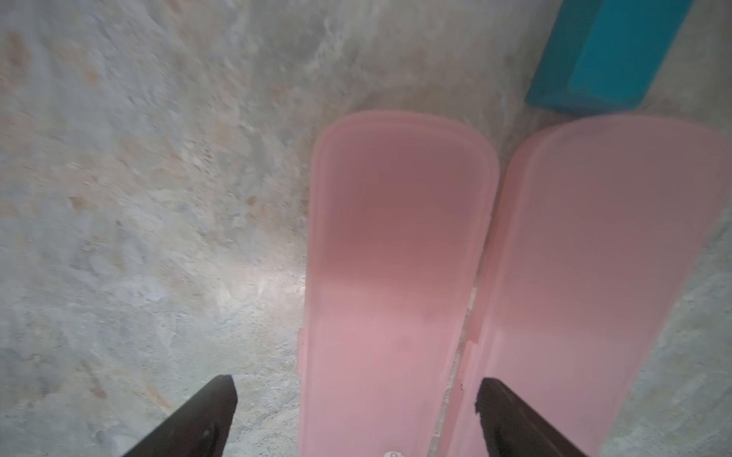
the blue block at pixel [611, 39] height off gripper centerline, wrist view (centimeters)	up 10
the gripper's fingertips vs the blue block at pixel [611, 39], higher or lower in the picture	lower
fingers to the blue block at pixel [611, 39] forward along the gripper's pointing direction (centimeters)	3
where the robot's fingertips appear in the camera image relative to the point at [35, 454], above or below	above
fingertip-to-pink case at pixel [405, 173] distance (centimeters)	8
